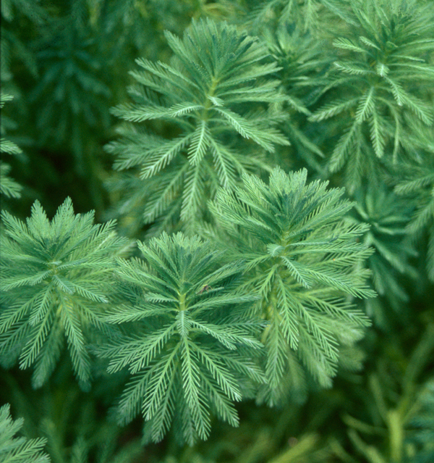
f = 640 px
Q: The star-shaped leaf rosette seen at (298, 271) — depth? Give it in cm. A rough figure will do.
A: 25cm
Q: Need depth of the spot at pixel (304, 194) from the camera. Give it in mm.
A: 252mm
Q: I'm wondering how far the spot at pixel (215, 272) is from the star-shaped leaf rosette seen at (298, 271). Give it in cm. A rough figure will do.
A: 3cm
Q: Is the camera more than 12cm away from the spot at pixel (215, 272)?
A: Yes
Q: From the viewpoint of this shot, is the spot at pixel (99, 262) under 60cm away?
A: Yes
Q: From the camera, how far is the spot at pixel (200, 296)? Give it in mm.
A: 258mm
